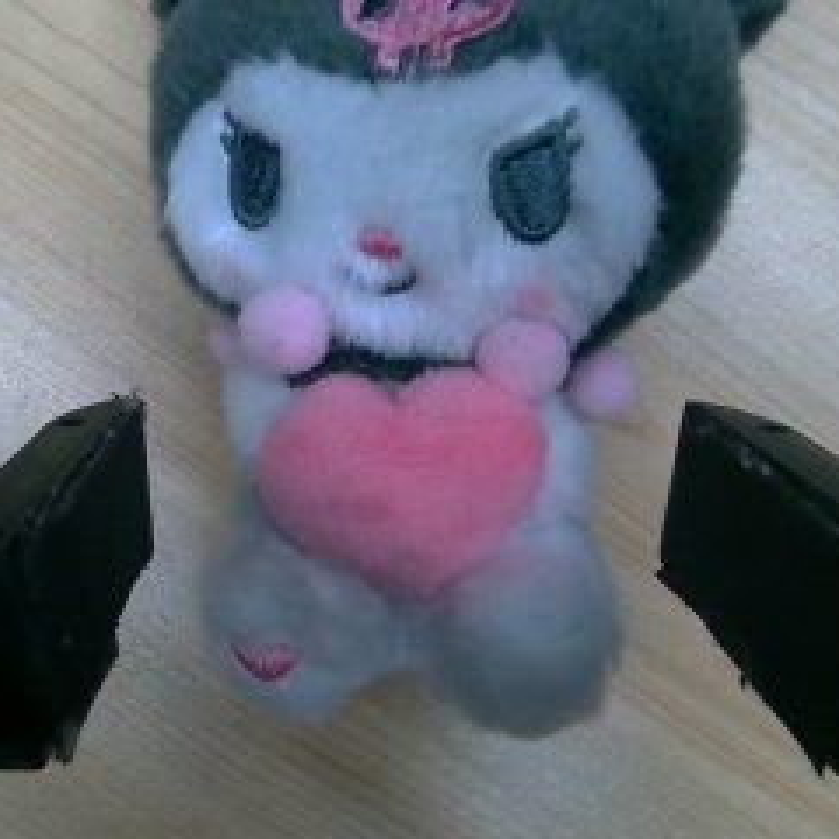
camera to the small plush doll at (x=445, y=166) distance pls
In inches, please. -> 3 in
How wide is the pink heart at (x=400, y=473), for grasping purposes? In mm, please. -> 27 mm
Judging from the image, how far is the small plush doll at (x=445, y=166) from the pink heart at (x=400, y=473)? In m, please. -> 0.03 m
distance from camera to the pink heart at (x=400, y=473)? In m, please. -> 0.08 m
